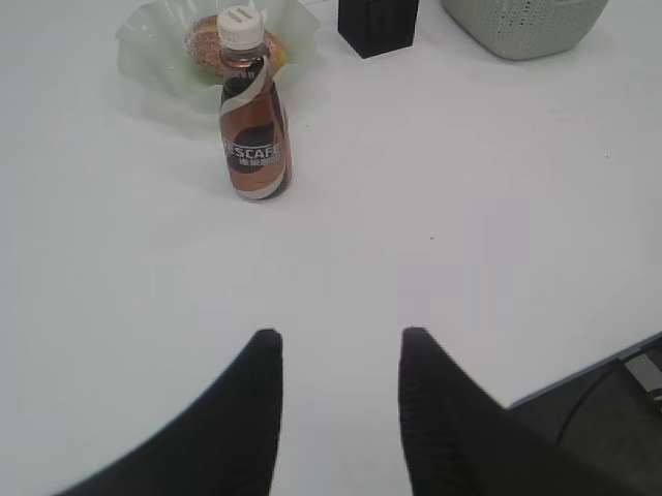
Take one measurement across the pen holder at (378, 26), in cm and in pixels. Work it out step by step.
Actual span ≈ 9.5 cm
Edge pixels: (338, 28), (414, 28)
Span in pixels = 414 − 338 = 76 px
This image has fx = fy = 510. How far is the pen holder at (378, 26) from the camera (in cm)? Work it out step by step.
Distance = focal length × actual span / span in pixels = 510 × 9.5 / 76 = 63.8 cm
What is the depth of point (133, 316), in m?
0.40
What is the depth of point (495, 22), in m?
0.59
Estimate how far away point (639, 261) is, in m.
0.43
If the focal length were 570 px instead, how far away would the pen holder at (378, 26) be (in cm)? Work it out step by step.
Distance = focal length × actual span / span in pixels = 570 × 9.5 / 76 = 71.2 cm
